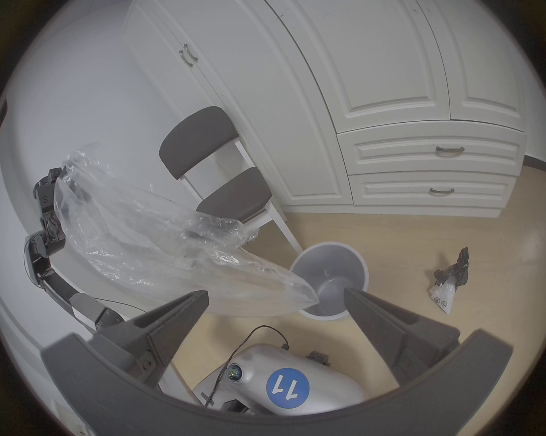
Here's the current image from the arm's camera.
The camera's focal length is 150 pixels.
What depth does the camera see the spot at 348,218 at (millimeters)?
741mm
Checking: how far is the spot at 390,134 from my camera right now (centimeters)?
36.0cm
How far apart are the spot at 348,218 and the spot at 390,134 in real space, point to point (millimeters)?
467mm
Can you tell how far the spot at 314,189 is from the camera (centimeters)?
73.0cm
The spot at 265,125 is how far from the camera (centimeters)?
56.1cm
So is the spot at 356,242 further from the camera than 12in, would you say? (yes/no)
yes
